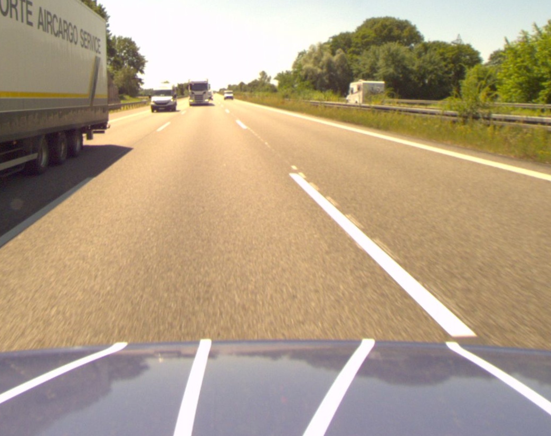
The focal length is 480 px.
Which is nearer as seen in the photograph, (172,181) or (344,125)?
(172,181)

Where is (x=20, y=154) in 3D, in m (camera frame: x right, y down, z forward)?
(-4.91, -1.14, 8.63)

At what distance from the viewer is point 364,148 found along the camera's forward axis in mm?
13620

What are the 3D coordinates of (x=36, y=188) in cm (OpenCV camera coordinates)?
(-438, -47, 838)

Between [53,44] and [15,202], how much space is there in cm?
368

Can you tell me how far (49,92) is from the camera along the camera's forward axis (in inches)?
348

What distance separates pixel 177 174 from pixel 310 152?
4.33 metres

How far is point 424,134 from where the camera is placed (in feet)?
51.6

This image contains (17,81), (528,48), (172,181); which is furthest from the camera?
(528,48)

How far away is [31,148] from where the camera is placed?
8.32 m

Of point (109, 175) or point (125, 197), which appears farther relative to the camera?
point (109, 175)

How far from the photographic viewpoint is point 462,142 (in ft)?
45.1

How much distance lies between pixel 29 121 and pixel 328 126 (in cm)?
1562

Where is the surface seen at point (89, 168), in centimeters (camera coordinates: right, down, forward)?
(-430, -108, 1061)

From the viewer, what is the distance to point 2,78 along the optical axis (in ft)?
22.1

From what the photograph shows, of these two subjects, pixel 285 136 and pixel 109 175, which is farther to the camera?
pixel 285 136

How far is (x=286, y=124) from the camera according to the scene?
22.8m

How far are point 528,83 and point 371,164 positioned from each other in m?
44.9

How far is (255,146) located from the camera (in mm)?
14323

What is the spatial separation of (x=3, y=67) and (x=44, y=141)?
232cm

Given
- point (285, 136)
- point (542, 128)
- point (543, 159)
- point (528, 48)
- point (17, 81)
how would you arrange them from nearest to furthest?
point (17, 81) < point (543, 159) < point (542, 128) < point (285, 136) < point (528, 48)

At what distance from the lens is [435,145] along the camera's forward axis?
566 inches

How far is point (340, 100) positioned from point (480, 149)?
805 inches
